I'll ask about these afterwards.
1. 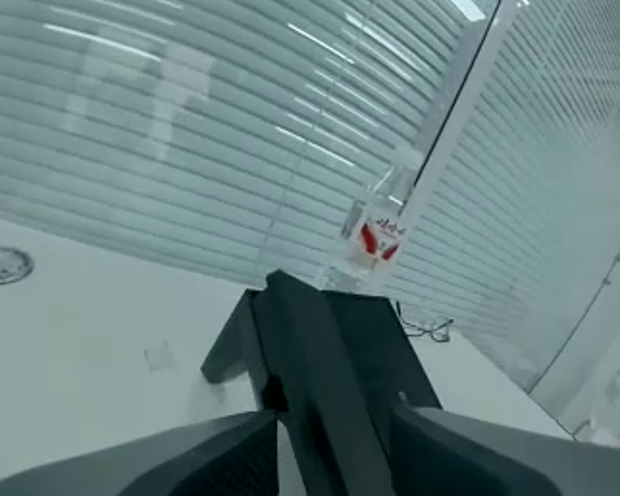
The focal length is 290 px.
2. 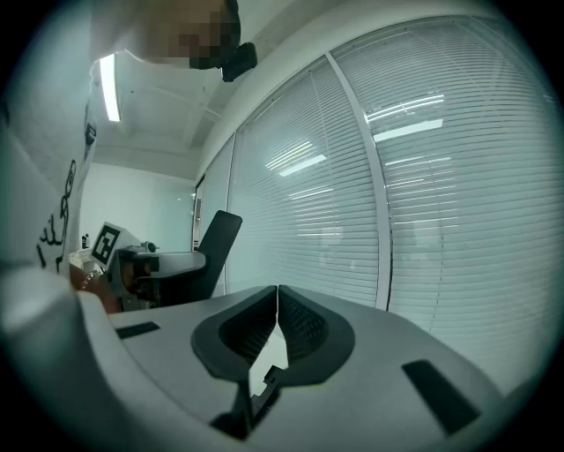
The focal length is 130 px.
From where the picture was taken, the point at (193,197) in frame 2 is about 260.5cm away.
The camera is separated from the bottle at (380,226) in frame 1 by 27.8cm.
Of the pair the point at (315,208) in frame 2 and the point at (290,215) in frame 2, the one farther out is the point at (290,215) in frame 2.
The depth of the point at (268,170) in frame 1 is 35.7cm.
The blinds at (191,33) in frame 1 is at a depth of 26.9cm.
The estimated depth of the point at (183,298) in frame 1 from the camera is 30.2cm.
